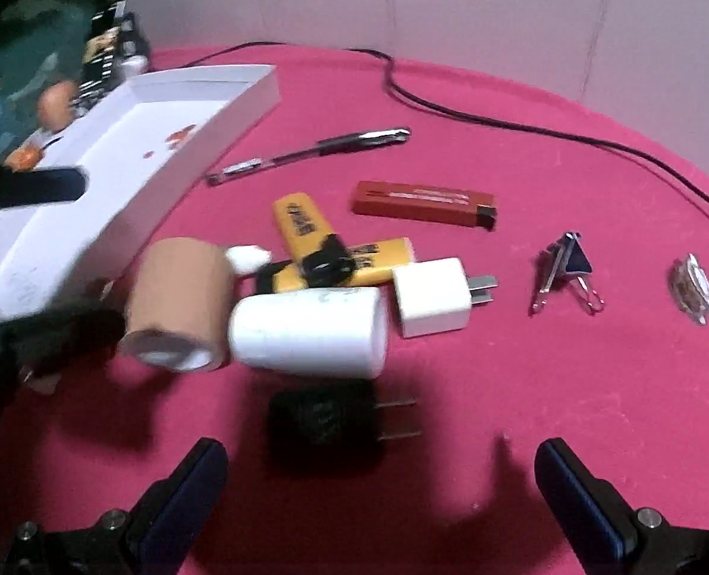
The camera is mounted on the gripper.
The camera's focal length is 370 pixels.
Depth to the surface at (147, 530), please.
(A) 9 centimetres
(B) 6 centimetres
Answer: (B) 6 centimetres
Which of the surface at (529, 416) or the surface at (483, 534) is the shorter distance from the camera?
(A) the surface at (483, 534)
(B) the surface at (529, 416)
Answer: (A) the surface at (483, 534)
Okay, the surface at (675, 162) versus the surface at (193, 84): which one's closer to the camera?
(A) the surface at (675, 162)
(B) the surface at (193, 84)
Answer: (A) the surface at (675, 162)
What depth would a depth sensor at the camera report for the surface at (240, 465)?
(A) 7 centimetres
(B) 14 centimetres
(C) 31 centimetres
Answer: (B) 14 centimetres
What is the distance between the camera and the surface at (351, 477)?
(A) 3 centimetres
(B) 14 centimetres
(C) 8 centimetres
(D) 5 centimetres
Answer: (B) 14 centimetres
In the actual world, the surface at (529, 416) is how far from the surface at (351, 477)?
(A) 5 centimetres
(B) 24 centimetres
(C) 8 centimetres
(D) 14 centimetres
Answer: (C) 8 centimetres
